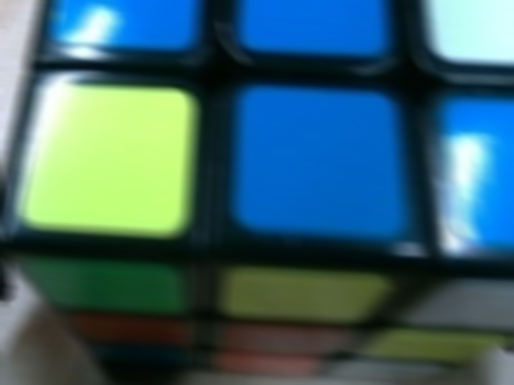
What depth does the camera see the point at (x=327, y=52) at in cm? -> Around 6.2 centimetres.
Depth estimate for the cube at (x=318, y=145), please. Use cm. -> Around 5.7 centimetres.
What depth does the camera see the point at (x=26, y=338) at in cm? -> Around 10.1 centimetres.
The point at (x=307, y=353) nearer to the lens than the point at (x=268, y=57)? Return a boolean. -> False
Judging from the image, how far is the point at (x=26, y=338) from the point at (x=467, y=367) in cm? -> Around 7.5 centimetres.
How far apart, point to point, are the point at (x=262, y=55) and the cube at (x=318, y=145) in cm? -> Around 1.1 centimetres.
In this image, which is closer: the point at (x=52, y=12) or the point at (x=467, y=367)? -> The point at (x=52, y=12).
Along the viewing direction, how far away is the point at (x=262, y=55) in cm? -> Around 6.1 centimetres.
